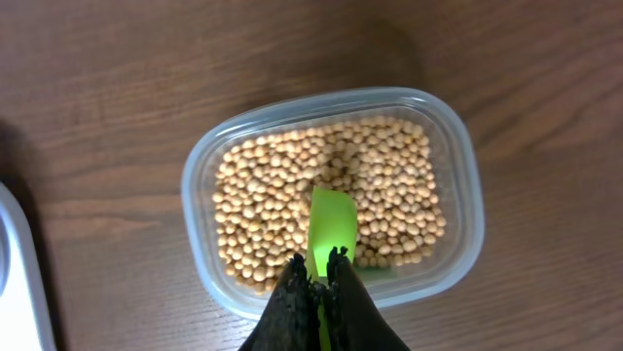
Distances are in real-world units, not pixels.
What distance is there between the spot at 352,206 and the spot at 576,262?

approximately 20.7 cm

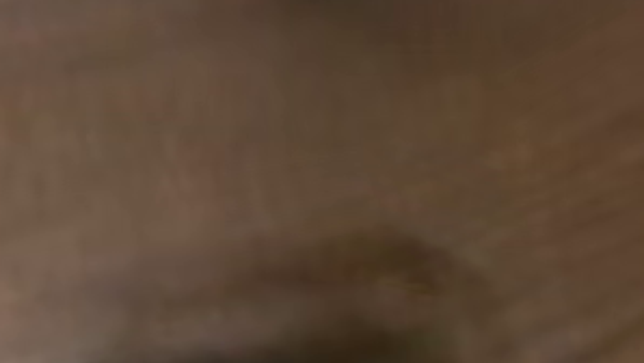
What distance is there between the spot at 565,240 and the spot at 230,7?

approximately 15.1 cm

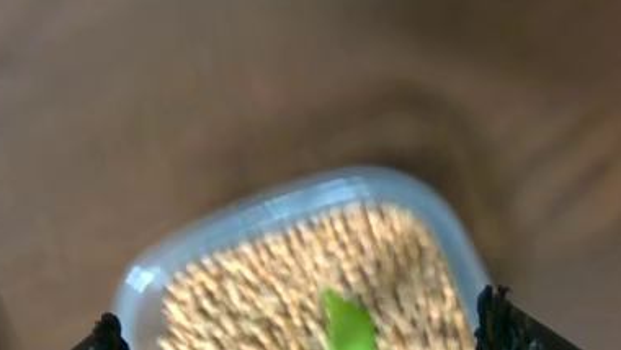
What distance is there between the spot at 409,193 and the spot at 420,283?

approximately 4.5 cm

